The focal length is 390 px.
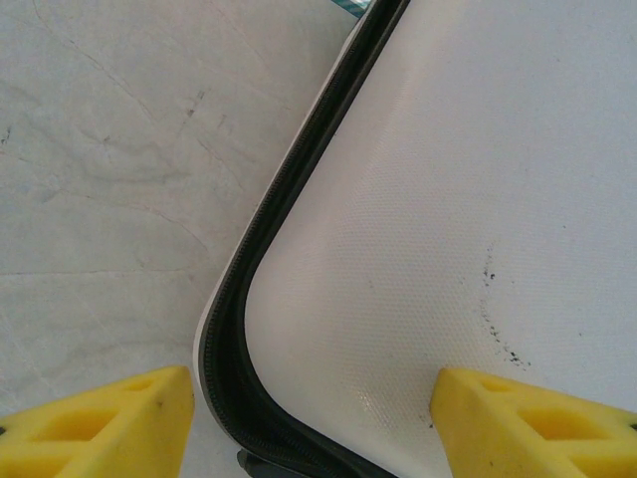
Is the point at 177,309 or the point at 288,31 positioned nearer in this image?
the point at 177,309

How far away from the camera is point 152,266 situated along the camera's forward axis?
0.820ft

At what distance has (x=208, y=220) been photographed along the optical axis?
10.80 inches

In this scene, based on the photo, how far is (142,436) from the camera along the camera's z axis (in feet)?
0.223

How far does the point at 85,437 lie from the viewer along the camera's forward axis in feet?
0.232

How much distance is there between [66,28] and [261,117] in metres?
0.142

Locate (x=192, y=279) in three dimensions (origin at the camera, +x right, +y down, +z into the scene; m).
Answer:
(-0.080, 0.026, 0.260)

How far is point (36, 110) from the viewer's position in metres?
0.239

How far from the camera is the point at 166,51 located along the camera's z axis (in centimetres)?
28.9

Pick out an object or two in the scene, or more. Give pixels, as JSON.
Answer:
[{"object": "white shell", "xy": [448, 198]}, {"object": "black zipper band", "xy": [289, 189]}]

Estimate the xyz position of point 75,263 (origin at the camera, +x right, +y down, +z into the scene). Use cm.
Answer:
(-14.1, 1.4, 23.0)

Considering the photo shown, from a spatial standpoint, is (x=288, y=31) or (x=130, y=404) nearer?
(x=130, y=404)

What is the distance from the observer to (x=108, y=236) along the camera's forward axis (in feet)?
0.794

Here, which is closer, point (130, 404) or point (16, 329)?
point (130, 404)

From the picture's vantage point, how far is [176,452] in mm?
84

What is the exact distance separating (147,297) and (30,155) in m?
0.109

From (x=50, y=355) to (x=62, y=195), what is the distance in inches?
3.67

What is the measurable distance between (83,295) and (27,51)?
0.523 feet
